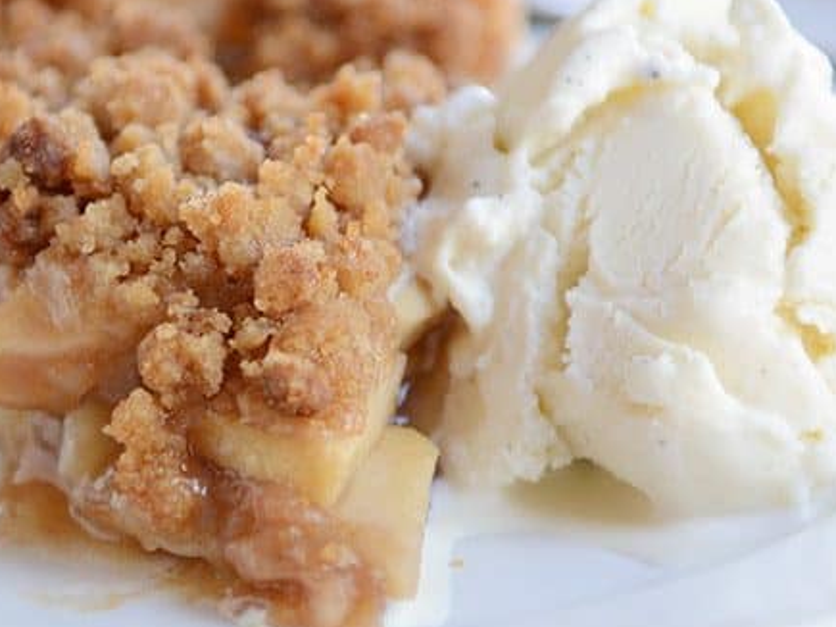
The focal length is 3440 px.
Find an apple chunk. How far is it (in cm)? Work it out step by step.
Location: (296, 445)
Edges: (204, 456), (381, 431)
Span in pixels = √((381 − 204)² + (456 − 431)²) = 179 px
Real span ≈ 2.2 cm
Distance from the camera = focal length × real span ÷ span in pixels = 3440 × 2.2 ÷ 179 = 42.3 cm
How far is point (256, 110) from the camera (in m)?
0.463
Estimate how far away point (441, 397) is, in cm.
45.1
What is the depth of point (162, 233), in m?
0.438
